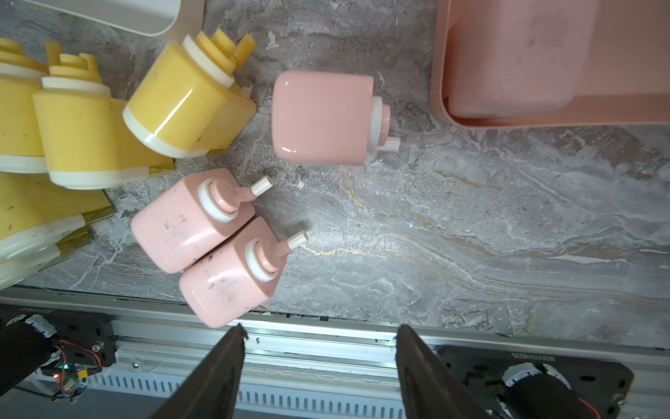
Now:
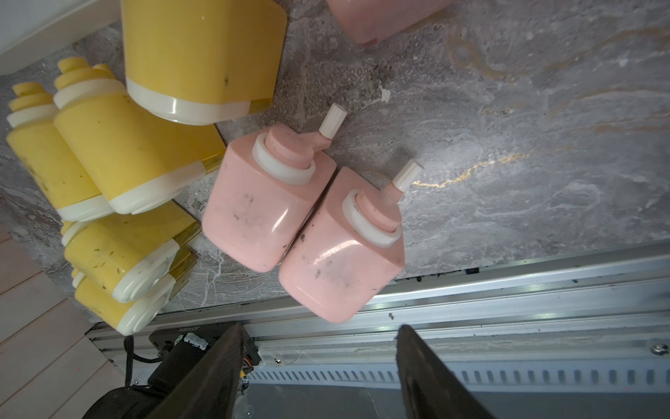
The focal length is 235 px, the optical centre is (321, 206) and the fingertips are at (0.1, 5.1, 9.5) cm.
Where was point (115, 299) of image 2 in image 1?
out of view
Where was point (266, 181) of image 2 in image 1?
[199, 212]
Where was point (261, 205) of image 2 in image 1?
[189, 225]
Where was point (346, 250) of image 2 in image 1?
[237, 276]
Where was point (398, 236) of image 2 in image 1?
[273, 277]
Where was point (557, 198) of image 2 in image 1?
[374, 284]
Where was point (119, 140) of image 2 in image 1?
[90, 133]
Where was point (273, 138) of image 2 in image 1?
[215, 187]
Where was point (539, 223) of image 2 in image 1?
[363, 297]
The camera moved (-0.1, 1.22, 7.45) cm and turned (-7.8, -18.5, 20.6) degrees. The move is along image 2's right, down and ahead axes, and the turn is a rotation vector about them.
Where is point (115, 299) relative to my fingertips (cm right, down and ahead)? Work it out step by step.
Match in image 1: out of view, so can't triangulate
Estimated depth ≈ 19.0 cm
Right of the camera ≈ -16.7 cm
Down from the camera ≈ 7.0 cm
Offset = (right, down, depth) - fingertips = (-16.7, 7.0, 19.0) - (0.1, 5.1, 9.5) = (-16.8, 1.9, 9.5) cm
Between the fingers? no
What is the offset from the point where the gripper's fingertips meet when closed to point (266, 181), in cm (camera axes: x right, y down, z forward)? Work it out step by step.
Match in image 1: (199, 212)
Lens distortion: small
Corrected for the turn = (199, 212) rotated by (7.8, 18.5, -20.6) degrees = (286, 207)
Parallax in y = 207 - 181 = 26 px
Pixels from centre = 207 - 206 = 1 px
Depth = (focal length · move down - pixels from centre · move ahead) / parallax = (235 · 1.22 - 1 · 7.45) / 26 = (286.7 - 7.45) / 26 = 279.25 / 26 = 10.7 cm
Right of the camera = (x - centre x) · depth / focal length = (266 - 321) · 10.7 / 235 = -2.5 cm
Down from the camera = (y - centre y) · depth / focal length = (181 - 206) · 10.7 / 235 = -1.1 cm
Offset = (right, down, depth) - fingertips = (-2.5, -1.1, 10.7) - (0.1, 5.1, 9.5) = (-2.6, -6.2, 1.2) cm
Between the fingers? no
